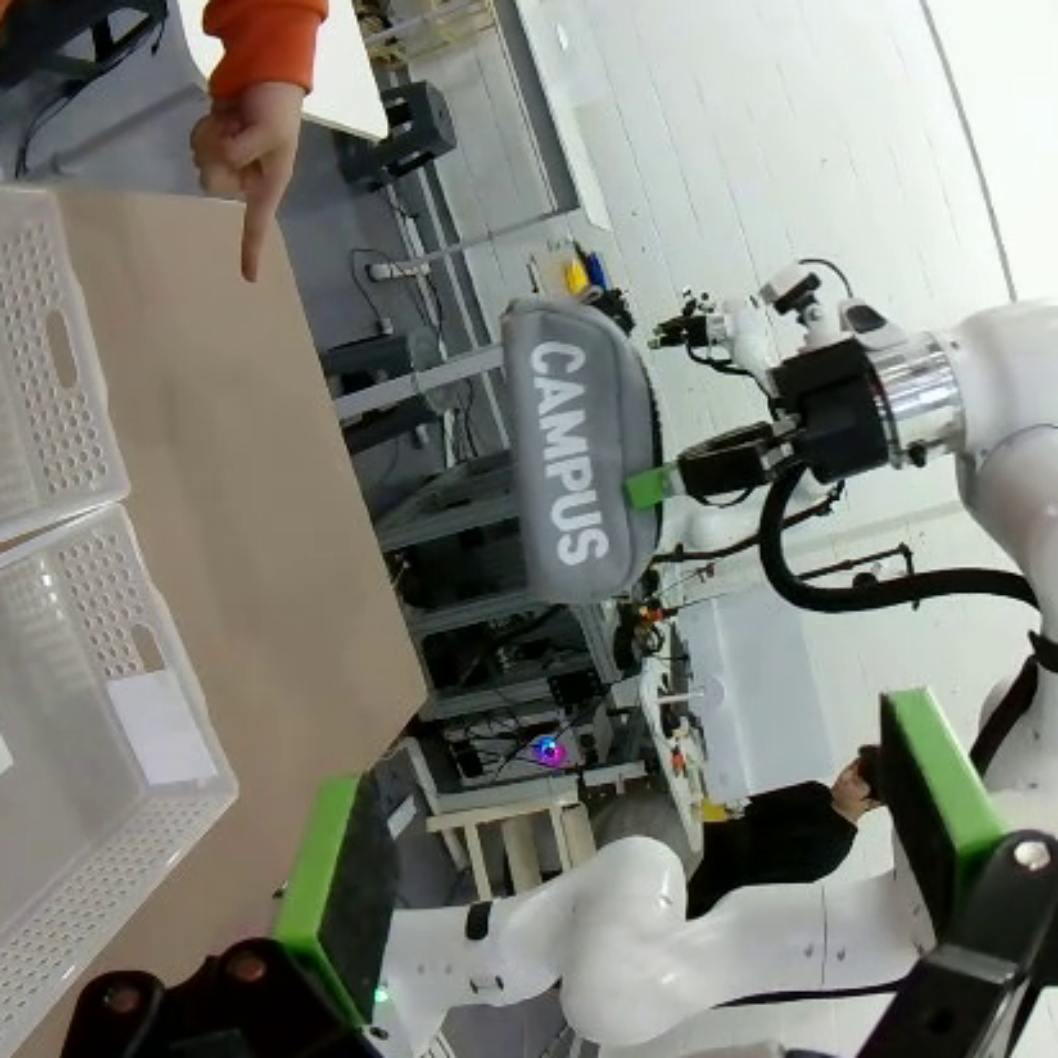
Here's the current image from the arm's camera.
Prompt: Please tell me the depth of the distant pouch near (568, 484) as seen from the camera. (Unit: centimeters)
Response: The distant pouch near (568, 484) sits about 61.2 centimeters away.

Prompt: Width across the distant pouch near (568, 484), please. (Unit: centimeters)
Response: Maybe 10.2 centimeters.

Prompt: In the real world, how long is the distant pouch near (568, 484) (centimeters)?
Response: 20.6 centimeters end to end.

